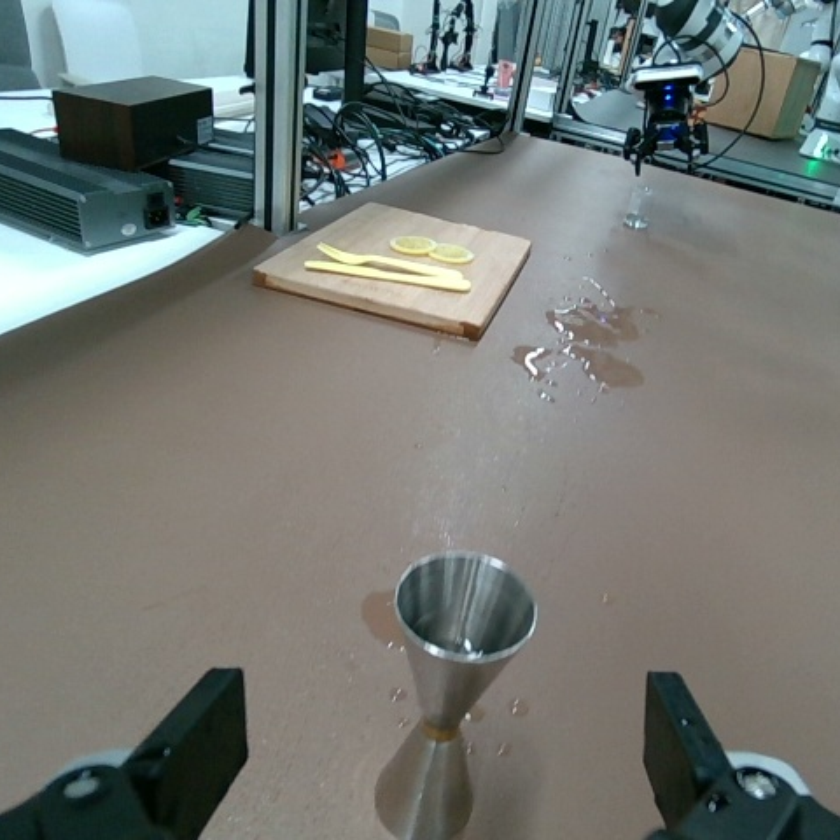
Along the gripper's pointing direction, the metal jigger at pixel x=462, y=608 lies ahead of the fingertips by 0.081 m.
